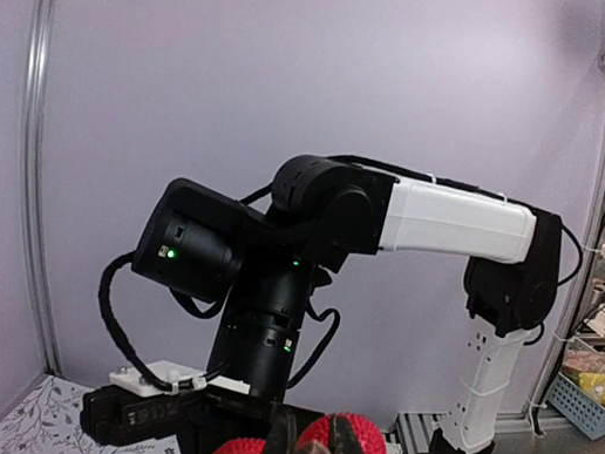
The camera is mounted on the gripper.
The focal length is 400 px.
Which has the larger distance to the camera, the spot at (500,59) or the spot at (476,359)?
=> the spot at (500,59)
From the camera's viewpoint, is the spot at (13,165) closer in than the spot at (233,334)?
=> nope
How far into the scene is the spot at (496,165), counting from the camera, in cm? No need to be exact.
=> about 60 cm
Along the viewing direction, how far away is the spot at (514,153), in cm? No need to be exact.
=> about 59 cm
Please tell me the depth of the spot at (573,334) as seen from the camera. I need it in cm. No need to be exact.
=> about 63 cm
